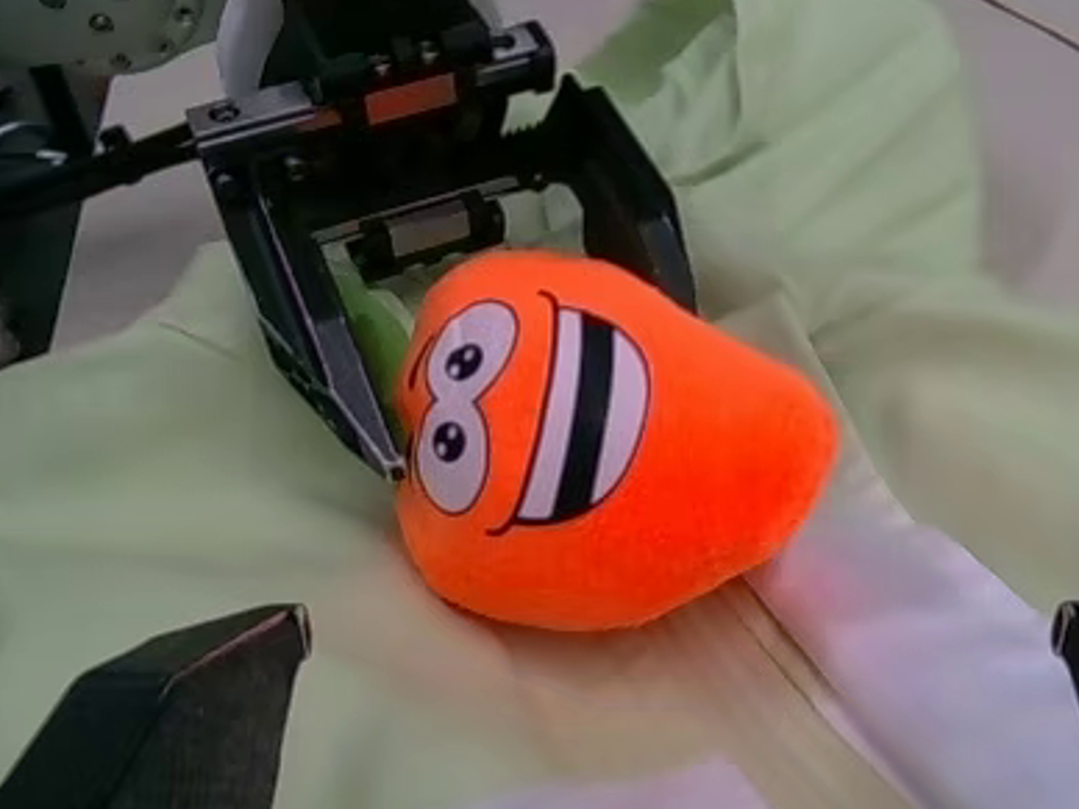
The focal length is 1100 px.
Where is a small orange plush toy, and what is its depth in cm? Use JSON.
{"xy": [613, 457], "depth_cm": 17.2}
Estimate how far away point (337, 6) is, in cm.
22.1
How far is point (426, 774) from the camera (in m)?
0.173
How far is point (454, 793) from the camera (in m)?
0.170
